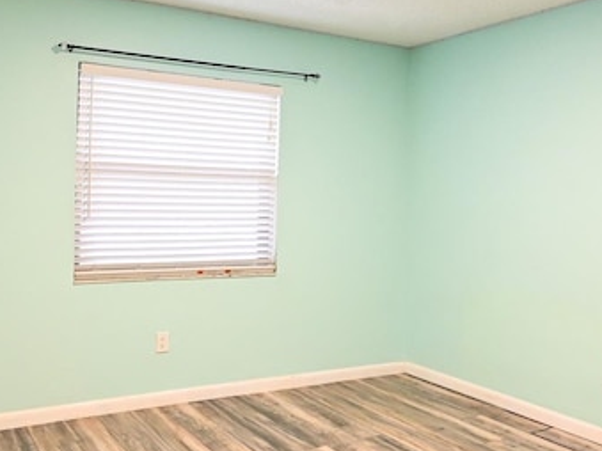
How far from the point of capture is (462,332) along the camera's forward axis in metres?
4.22

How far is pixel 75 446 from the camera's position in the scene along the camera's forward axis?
3.06m

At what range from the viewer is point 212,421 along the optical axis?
3.50 meters

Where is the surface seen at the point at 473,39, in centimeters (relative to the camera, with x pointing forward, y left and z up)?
(412, -113, 122)

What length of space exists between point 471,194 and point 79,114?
249 cm

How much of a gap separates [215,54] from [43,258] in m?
1.56

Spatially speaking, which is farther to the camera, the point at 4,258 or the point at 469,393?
the point at 469,393

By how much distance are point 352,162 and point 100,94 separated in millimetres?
1778

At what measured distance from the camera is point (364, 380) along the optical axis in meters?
4.42

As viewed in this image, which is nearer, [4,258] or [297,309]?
[4,258]

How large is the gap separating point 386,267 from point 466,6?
1.87 metres

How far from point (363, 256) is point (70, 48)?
236cm

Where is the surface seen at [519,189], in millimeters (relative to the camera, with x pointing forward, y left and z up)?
(3846, -1309, 225)

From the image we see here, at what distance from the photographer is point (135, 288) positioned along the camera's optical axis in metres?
3.61

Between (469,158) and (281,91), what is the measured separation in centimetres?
131

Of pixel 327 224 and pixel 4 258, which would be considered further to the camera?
pixel 327 224

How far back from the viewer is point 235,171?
392 centimetres

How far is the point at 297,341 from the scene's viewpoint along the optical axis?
4217 millimetres

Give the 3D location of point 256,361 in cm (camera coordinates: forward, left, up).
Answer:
(406, 29, -86)

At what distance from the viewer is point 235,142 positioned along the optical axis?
3915 millimetres

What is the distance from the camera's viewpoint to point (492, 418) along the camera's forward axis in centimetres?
374
